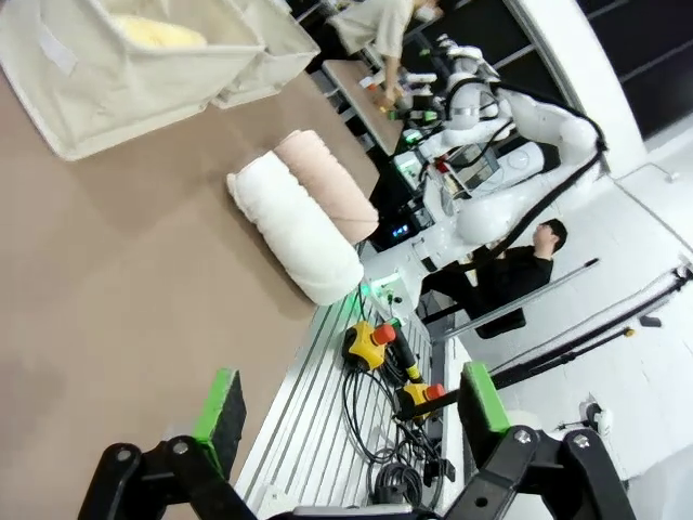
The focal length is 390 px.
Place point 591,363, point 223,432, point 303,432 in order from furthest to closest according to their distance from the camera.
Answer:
point 591,363
point 303,432
point 223,432

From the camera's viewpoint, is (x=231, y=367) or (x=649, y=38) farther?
(x=649, y=38)

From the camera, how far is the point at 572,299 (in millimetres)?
3081

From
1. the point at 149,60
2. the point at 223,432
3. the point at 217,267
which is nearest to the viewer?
the point at 223,432

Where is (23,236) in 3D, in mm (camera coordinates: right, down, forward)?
(-248, -23, 228)

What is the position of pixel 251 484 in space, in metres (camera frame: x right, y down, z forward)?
(-0.126, 0.292, 0.459)

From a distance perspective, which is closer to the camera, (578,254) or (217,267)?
(217,267)

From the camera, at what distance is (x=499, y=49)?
152.49 inches

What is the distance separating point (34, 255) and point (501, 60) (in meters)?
4.879

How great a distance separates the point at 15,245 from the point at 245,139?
15.99 inches

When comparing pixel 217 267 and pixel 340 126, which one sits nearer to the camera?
pixel 217 267

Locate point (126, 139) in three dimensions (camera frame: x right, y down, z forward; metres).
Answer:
(-0.235, -0.136, 0.360)

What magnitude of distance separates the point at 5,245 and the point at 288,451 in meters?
0.474

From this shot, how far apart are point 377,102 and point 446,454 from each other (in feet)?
6.595

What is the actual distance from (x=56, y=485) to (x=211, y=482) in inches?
7.98

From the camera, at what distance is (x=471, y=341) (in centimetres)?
320.1

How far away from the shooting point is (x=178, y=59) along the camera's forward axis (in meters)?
0.293

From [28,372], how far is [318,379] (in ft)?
1.766

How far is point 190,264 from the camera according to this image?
1.225 ft

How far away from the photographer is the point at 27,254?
22.7 cm

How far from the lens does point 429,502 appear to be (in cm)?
75.0

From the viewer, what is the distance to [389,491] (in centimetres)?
66.4

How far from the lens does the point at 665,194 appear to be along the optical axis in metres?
3.088
